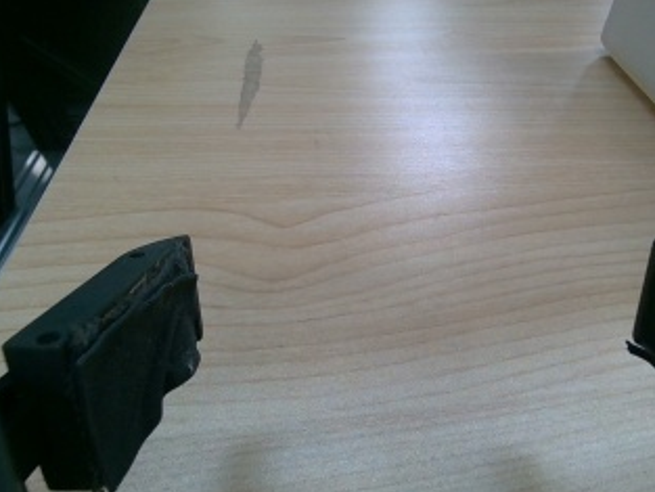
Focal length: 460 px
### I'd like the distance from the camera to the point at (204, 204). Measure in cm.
18.0cm

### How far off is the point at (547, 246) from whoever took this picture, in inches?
6.3in

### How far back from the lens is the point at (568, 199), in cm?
17.8cm

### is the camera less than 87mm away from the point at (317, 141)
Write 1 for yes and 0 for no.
0

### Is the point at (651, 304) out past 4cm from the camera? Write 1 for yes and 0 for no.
1

